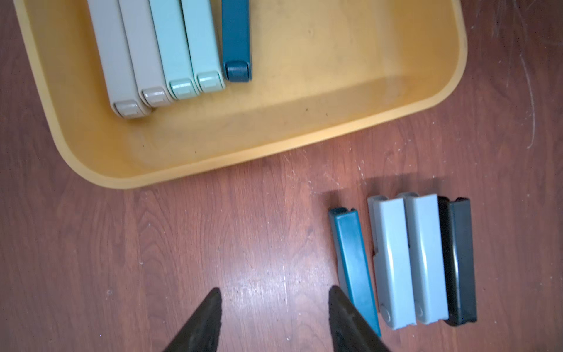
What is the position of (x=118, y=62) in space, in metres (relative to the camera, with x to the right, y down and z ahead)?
(-0.153, -0.103, 0.188)

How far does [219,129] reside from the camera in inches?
8.99

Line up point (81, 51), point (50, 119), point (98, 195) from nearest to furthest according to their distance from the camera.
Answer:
1. point (50, 119)
2. point (81, 51)
3. point (98, 195)

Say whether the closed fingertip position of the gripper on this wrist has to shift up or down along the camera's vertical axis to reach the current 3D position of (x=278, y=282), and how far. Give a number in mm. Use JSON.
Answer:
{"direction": "down", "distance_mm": 68}

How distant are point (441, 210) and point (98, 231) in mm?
385

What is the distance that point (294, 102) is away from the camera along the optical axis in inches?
9.22

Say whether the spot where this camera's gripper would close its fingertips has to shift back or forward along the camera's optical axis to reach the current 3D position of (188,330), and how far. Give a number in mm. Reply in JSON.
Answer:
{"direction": "back", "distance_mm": 29}

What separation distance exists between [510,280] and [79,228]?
0.532 meters

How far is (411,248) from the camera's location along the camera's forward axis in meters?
0.218

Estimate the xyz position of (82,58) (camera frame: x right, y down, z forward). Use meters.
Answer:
(-0.185, -0.105, 0.185)

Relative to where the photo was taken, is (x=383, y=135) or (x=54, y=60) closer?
(x=54, y=60)

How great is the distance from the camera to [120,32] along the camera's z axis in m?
0.188

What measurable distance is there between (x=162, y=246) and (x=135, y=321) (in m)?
0.085

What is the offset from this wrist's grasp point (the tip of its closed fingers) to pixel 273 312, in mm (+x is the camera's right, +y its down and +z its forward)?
(-6, 102, 142)

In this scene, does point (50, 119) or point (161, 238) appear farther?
point (161, 238)

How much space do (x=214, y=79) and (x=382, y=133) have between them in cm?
20.3

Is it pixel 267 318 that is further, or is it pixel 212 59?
pixel 267 318

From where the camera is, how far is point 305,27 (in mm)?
234

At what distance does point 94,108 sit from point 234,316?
9.89 inches

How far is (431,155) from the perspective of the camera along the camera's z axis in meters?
0.249

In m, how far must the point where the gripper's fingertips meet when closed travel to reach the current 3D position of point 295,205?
0.145

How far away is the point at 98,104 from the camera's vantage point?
7.54 inches

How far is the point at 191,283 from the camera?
0.751 feet

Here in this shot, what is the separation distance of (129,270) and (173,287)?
0.052 meters

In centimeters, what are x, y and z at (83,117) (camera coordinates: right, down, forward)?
(-17.0, -4.9, 17.1)

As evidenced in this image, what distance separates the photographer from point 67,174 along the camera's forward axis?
0.218 meters

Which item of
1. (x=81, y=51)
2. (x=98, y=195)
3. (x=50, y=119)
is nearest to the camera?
(x=50, y=119)
